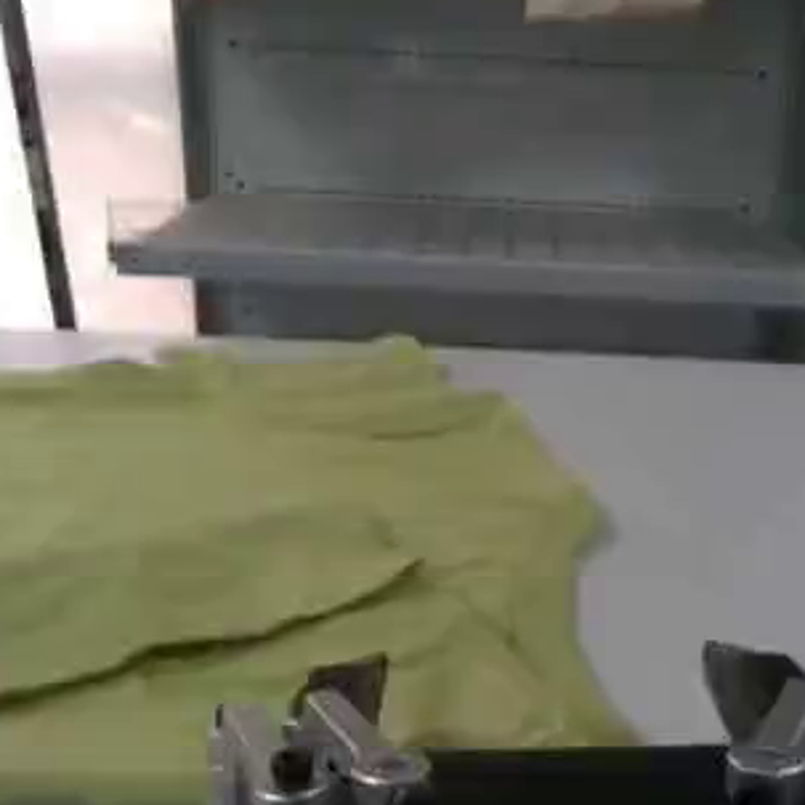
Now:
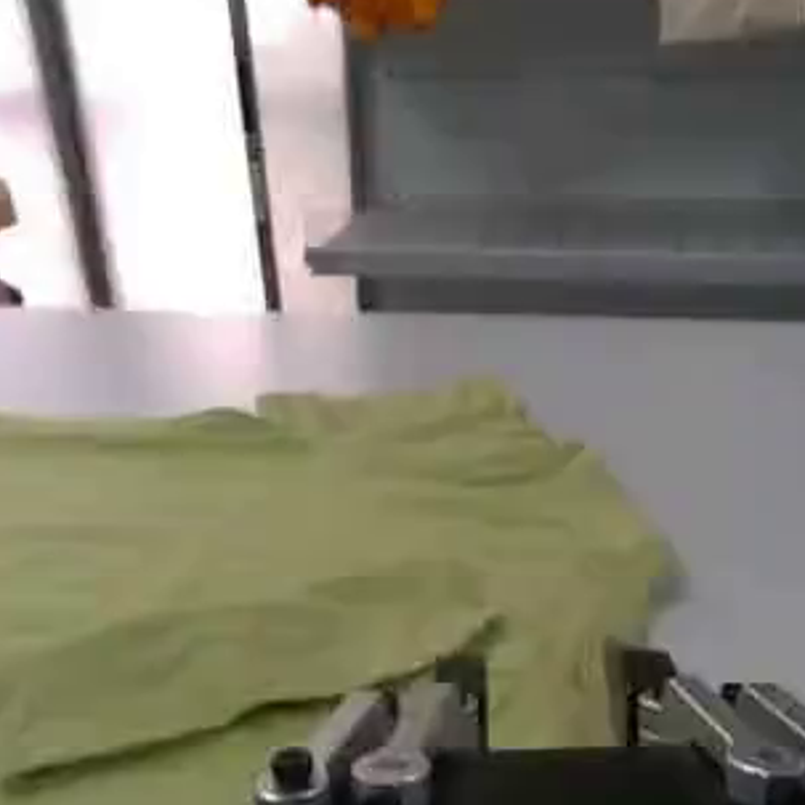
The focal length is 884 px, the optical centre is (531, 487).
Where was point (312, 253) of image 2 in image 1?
[123, 250]
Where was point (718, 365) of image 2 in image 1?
[556, 420]
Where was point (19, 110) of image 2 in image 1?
out of view
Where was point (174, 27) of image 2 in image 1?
out of view
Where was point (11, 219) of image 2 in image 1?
out of view
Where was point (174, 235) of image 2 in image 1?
out of view
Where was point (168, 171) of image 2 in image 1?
out of view
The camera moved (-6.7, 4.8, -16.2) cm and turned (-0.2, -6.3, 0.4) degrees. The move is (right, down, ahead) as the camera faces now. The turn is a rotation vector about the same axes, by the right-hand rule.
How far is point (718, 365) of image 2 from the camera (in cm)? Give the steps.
Same point in image 1: (556, 420)
Lens distortion: small
Corrected for the turn = (556, 420) rotated by (0.2, 6.3, -0.4) degrees = (654, 416)
Parallax in x = 654 - 718 = -64 px
Pixels from centre = 654 - 531 = 123 px
Depth = (focal length · move right - pixels from centre · move ahead) / parallax = (884 · (-6.7) - 123 · (-16.2)) / (-64) = (-5922.8 - (-1992.6)) / (-64) = -3930.2 / (-64) = 61.4 cm
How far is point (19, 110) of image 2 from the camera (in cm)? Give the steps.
Same point in image 1: out of view, so can't triangulate
Depth ≈ 183.7 cm
